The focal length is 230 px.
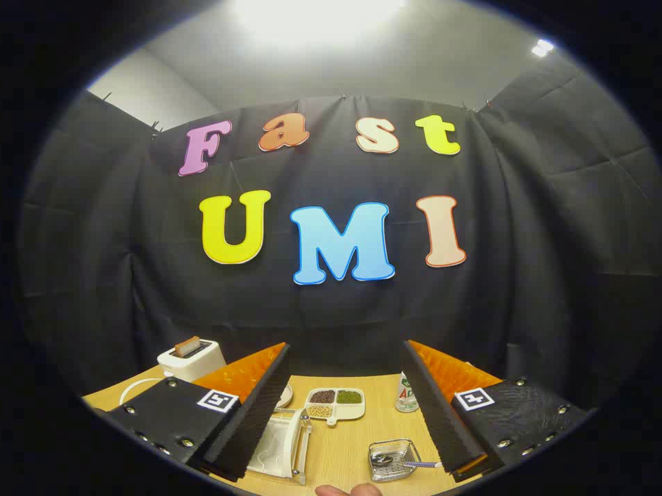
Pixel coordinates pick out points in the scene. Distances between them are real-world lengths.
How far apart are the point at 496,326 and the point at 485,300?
14.6 centimetres

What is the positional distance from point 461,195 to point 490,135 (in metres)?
0.441

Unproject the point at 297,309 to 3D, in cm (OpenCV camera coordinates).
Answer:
(-11.6, 23.8, 73.5)

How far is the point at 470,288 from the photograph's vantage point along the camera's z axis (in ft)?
2.298

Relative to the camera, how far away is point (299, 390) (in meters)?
0.536

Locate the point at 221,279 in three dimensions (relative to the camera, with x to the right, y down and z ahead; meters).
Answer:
(-0.409, 0.127, 0.759)

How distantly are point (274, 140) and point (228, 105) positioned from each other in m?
0.484

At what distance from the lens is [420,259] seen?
0.728 meters

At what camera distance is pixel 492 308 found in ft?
2.226

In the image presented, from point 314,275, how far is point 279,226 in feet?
0.738

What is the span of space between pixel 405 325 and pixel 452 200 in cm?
55.4

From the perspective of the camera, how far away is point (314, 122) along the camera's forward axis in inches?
31.79

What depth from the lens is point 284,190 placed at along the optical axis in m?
0.783

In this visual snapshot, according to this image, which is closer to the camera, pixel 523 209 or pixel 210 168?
pixel 523 209

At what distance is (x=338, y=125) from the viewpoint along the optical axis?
31.48 inches

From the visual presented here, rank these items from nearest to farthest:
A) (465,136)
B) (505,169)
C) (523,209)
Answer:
(523,209) < (505,169) < (465,136)

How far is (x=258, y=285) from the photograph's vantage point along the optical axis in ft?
2.464

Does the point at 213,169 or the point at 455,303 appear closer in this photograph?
the point at 455,303

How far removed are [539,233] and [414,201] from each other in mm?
506

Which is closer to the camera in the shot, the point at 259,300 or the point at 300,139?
the point at 259,300

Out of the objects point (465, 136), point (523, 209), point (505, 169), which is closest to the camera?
point (523, 209)

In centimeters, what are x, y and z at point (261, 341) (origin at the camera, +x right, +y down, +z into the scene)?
(-26.1, 38.3, 72.9)

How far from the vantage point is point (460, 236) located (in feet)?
2.375
